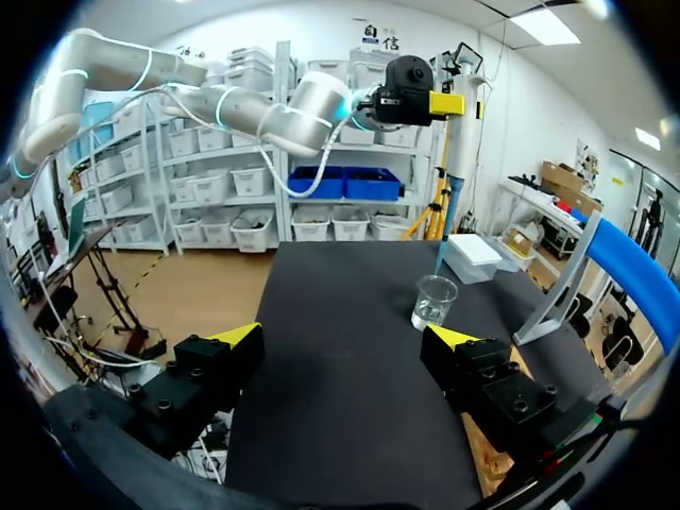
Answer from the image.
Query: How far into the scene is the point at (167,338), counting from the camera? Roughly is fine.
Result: 103 centimeters
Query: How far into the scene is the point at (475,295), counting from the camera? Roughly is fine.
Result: 43 centimeters
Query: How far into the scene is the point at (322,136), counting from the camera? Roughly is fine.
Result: 39 centimeters
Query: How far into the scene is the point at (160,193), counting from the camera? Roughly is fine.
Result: 181 centimeters
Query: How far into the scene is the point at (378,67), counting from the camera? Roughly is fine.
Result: 122 centimeters
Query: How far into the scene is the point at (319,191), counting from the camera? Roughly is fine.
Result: 163 centimeters
